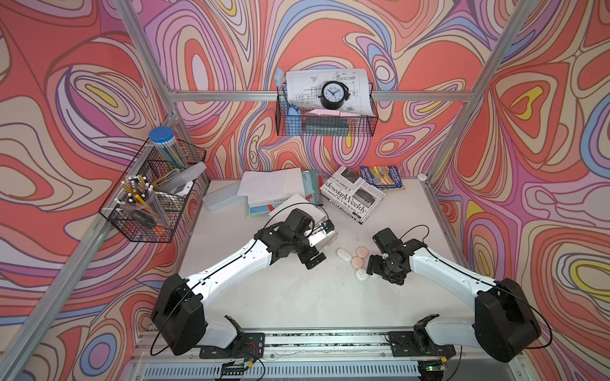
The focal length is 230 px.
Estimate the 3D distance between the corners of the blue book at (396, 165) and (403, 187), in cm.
13.7
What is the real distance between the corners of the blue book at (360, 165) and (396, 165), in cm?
18.9
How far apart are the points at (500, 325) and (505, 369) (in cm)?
50.7
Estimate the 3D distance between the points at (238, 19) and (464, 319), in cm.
106.5
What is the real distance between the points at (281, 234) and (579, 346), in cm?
79.0
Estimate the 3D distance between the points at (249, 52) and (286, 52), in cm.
13.2
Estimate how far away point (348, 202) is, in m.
1.05
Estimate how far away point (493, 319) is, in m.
0.41
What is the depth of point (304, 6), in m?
0.73
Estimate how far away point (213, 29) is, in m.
0.77
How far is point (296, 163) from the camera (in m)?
1.20
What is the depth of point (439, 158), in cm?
116.1
